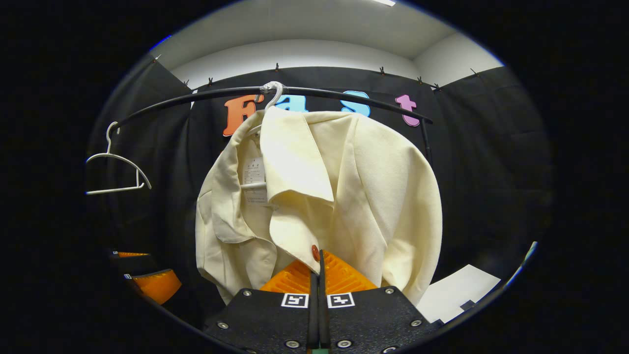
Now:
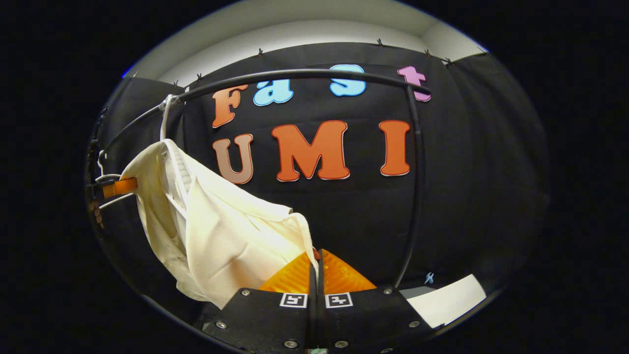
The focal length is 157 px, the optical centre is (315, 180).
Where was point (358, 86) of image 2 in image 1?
[364, 111]
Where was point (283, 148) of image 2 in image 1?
hidden
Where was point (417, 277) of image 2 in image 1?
hidden
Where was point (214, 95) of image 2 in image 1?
[226, 103]
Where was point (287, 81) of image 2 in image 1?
[303, 99]
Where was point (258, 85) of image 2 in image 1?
hidden
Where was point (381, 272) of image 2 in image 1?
hidden
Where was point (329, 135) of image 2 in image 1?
hidden
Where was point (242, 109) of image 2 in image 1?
hidden
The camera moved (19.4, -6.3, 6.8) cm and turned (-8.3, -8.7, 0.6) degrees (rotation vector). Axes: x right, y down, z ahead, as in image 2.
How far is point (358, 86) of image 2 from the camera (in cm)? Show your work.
In image 1: (364, 111)
Lens distortion: too large to triangulate
Depth by eye ≈ 64.0 cm
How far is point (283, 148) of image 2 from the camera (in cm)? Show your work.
In image 1: hidden, so can't triangulate
Depth by eye ≈ 73.9 cm
